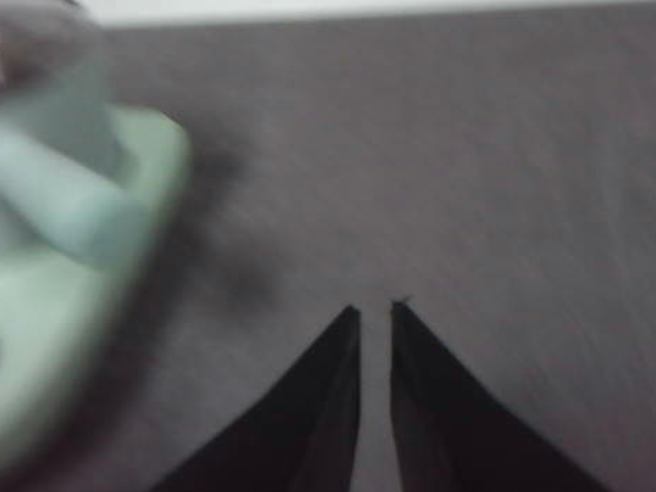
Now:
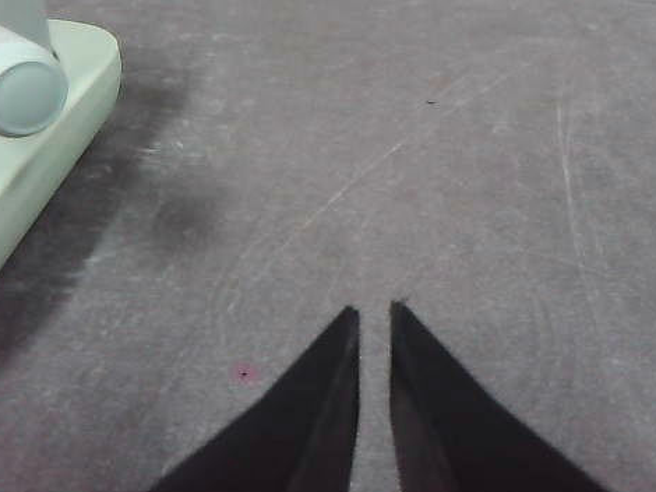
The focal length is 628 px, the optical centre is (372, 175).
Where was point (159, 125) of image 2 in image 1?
[225, 194]
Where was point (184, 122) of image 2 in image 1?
[247, 190]
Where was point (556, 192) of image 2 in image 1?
[598, 221]
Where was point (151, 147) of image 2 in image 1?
[220, 221]
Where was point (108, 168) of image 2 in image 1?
[185, 247]
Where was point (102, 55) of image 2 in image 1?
[168, 144]
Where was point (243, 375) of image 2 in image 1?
hidden
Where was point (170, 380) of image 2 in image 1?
hidden
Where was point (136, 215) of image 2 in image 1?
[209, 286]
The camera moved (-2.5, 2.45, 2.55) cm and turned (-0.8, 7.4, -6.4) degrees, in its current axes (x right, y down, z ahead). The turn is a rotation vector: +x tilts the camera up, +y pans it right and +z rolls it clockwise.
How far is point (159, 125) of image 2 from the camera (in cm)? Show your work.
In image 1: (225, 194)
Lens distortion: small
Without the rotation = (225, 194) rotated by (0.8, -7.4, 6.4) degrees = (136, 164)
Parallax in y = 164 − 125 = 39 px
Pixels from centre = 164 − 175 = -11 px
Depth = (focal length × move down − pixels from centre × move ahead) / parallax = (628 × 2.45 − (-11) × 2.55) / 39 = (1538.6 − (-28.05)) / 39 = 1566.65 / 39 = 40.2 cm
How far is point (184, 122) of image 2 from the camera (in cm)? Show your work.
In image 1: (247, 190)
Lens distortion: small
Without the rotation = (247, 190) rotated by (0.8, -7.4, 6.4) degrees = (160, 162)
Parallax in y = 162 − 122 = 40 px
Pixels from centre = 162 − 175 = -13 px
Depth = (focal length × move down − pixels from centre × move ahead) / parallax = (628 × 2.45 − (-13) × 2.55) / 40 = (1538.6 − (-33.15)) / 40 = 1571.75 / 40 = 39.3 cm
